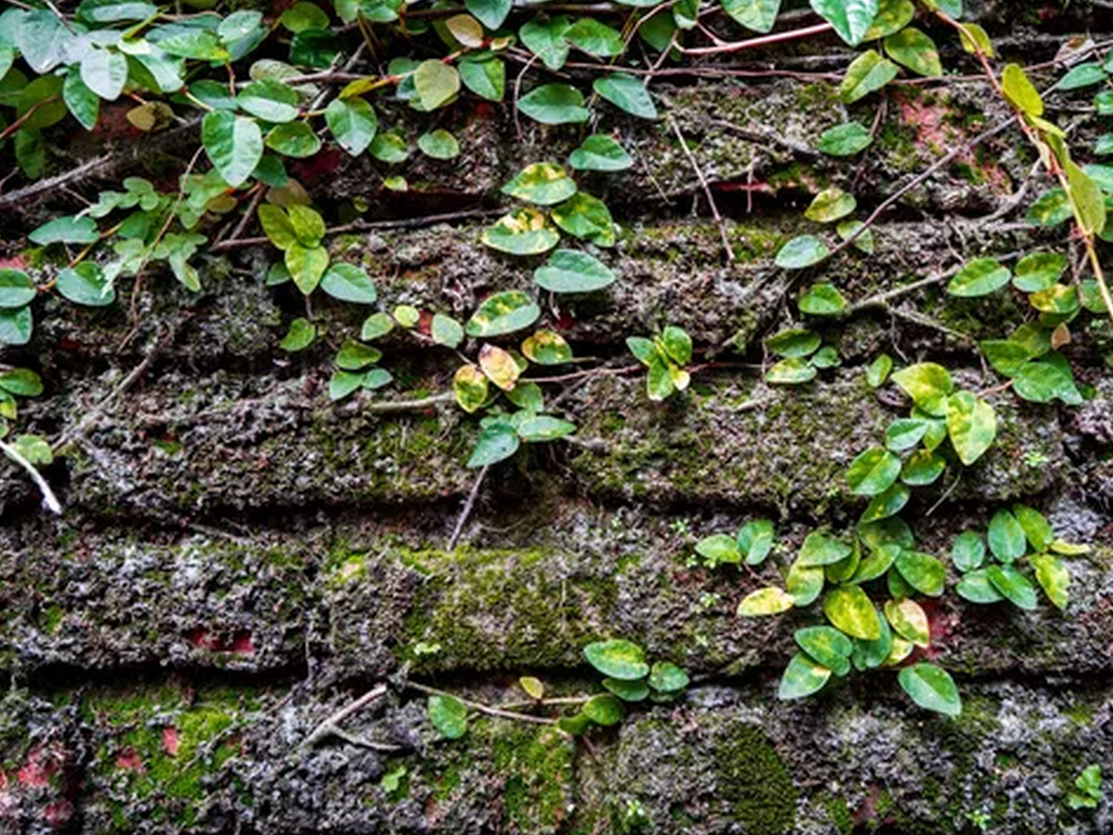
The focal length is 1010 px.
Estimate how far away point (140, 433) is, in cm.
47.7
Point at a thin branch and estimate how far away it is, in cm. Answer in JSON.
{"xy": [704, 189], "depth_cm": 49.2}
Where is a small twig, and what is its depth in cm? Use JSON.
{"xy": [368, 226], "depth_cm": 49.6}
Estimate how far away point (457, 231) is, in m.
0.492
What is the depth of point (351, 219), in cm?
49.9
